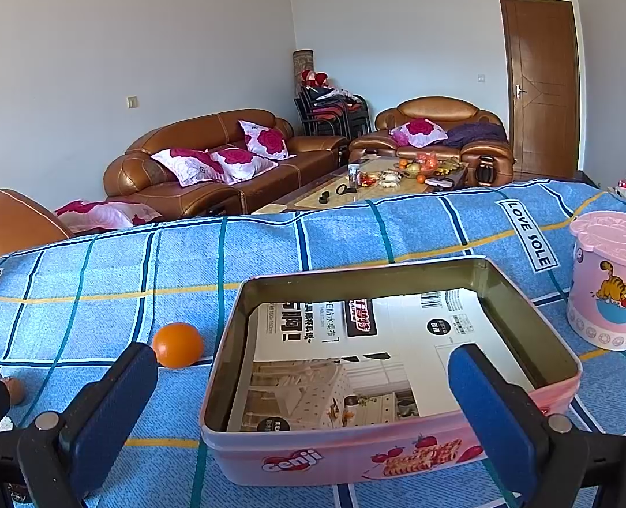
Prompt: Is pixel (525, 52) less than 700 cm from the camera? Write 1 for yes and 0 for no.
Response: 1

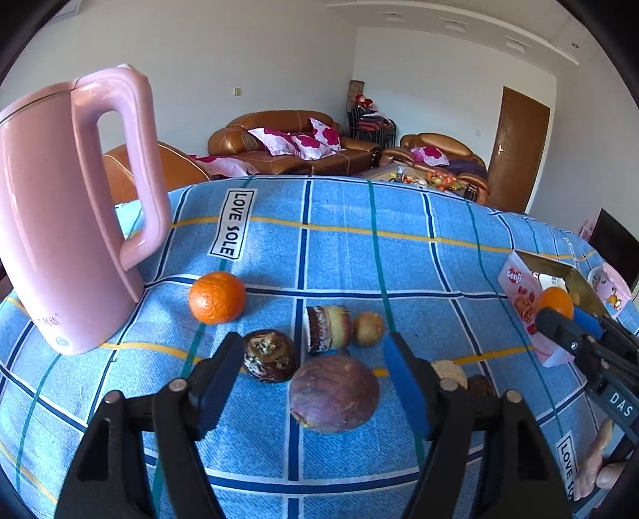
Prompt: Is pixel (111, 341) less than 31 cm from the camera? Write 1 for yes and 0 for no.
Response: 1

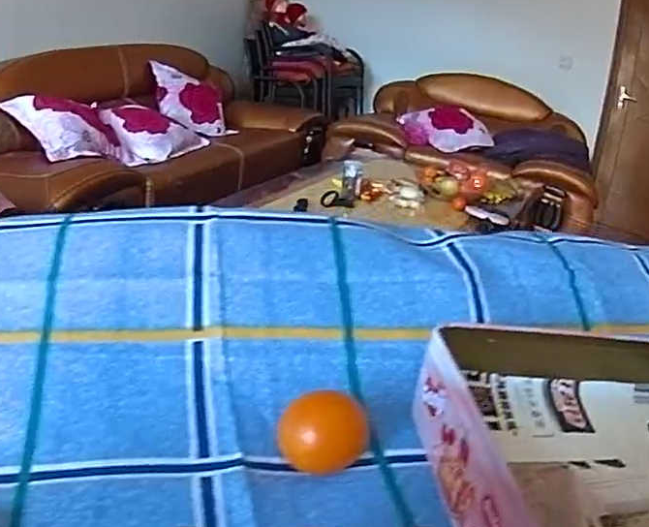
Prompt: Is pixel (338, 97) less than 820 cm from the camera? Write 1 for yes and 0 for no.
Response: 1

